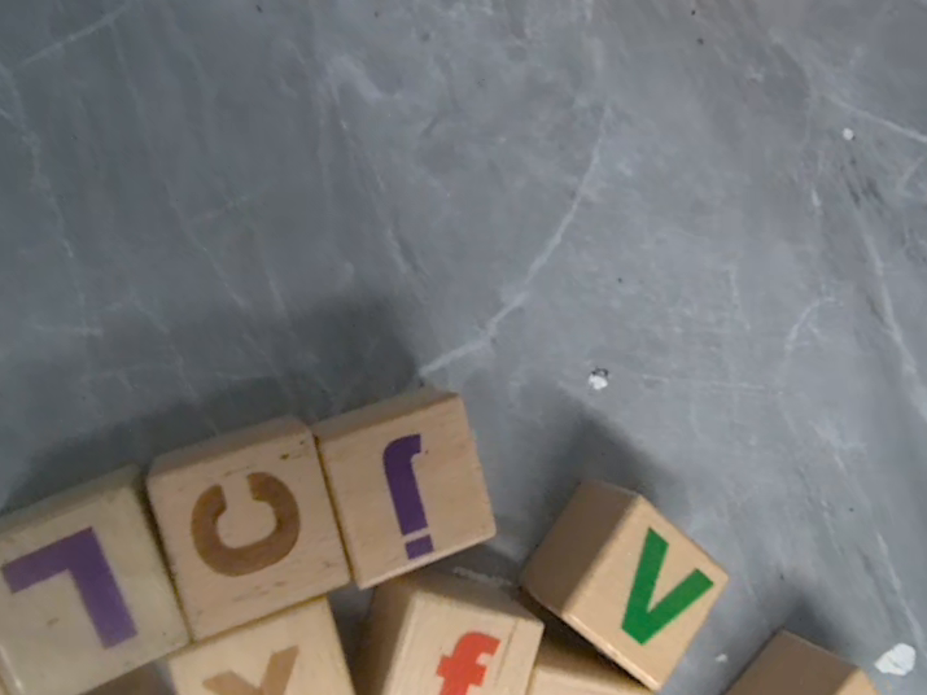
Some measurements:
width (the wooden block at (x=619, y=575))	38 millimeters.
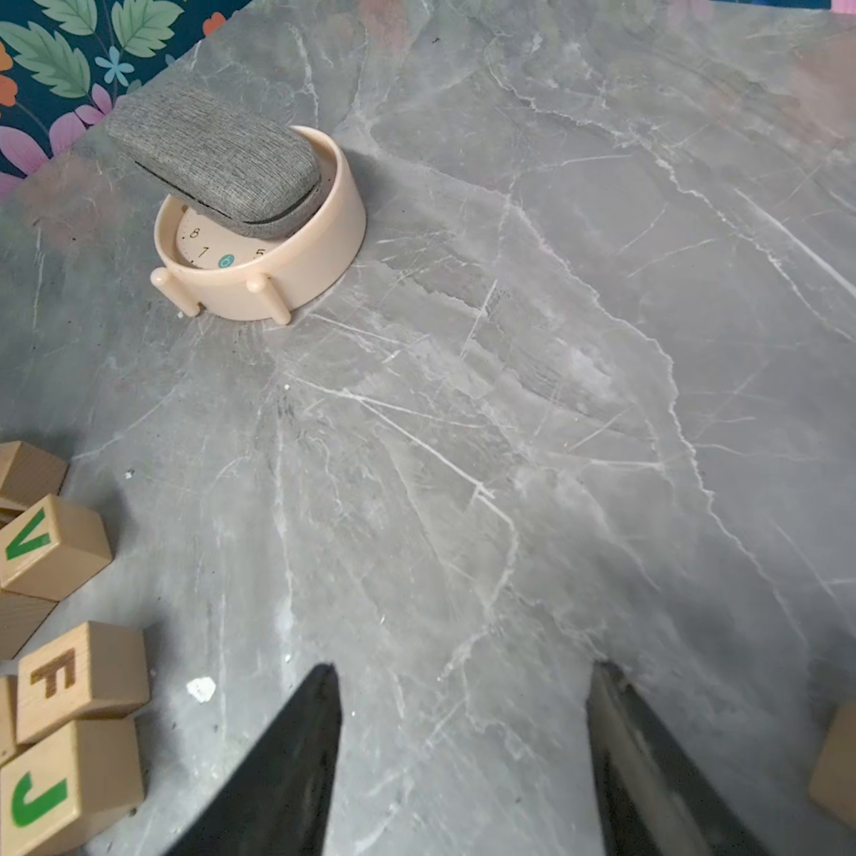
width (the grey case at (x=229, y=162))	59 millimeters.
